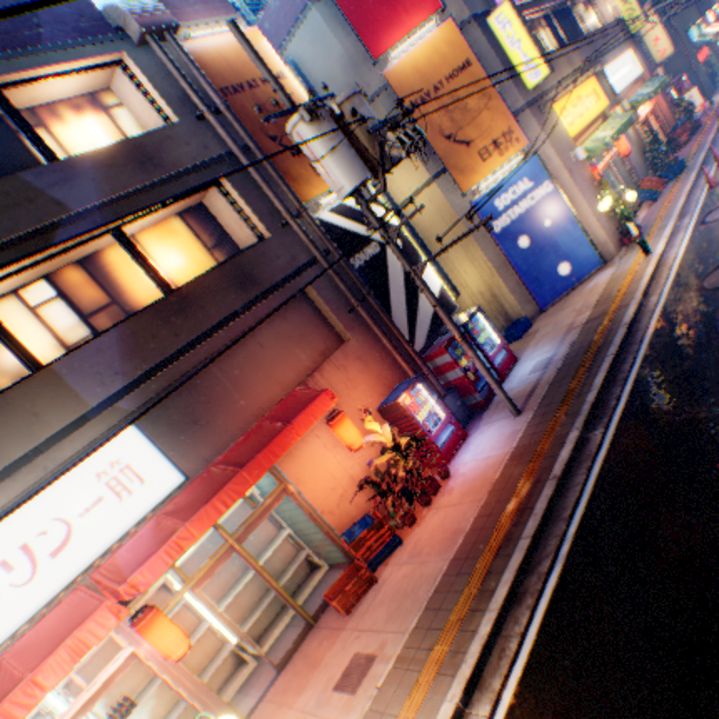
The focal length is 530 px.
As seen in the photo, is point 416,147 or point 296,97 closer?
point 416,147

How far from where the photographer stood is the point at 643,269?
1491 centimetres

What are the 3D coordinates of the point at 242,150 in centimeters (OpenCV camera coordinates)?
(-255, -469, 1295)

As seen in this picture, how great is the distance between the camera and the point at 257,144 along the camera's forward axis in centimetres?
1328

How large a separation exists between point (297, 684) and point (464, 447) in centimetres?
631

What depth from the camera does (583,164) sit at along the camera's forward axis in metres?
18.4

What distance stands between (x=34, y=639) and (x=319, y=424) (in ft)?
20.0

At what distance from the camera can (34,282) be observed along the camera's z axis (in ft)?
35.7

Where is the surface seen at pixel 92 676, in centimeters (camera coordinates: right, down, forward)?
(-473, 573, 984)

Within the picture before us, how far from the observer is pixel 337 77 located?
17.5m

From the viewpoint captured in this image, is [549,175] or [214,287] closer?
[214,287]

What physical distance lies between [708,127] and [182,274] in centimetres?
2679

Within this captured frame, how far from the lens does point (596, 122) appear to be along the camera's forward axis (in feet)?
71.5

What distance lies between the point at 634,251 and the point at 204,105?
13.3 meters

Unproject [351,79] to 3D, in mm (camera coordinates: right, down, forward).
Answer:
(-127, -8579, 17298)

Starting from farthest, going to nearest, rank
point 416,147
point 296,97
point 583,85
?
point 583,85 > point 296,97 > point 416,147

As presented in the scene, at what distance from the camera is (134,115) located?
1333 cm

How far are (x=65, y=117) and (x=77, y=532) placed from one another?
864 centimetres

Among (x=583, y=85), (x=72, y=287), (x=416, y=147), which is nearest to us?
(x=416, y=147)

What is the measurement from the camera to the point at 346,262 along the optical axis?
1363cm

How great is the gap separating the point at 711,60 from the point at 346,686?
52367 mm

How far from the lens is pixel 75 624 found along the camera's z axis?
7.86 metres

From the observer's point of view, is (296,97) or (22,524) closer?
(22,524)
